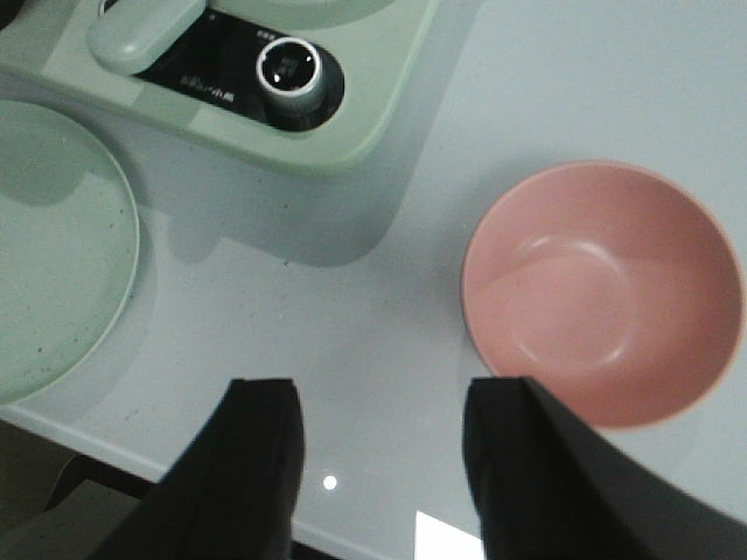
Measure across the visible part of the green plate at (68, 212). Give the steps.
True span ≈ 14.8 cm
Edge pixels: (69, 119), (69, 370)
Span in pixels = 370 - 119 = 251 px
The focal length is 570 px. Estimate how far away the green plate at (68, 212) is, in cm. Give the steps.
Depth = focal length × true span / span in pixels = 570 × 14.8 / 251 = 33.6 cm
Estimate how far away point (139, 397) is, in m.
0.335
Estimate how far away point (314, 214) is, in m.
0.356
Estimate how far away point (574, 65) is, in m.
0.372
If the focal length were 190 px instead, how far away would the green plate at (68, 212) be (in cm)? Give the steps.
Depth = focal length × true span / span in pixels = 190 × 14.8 / 251 = 11.2 cm
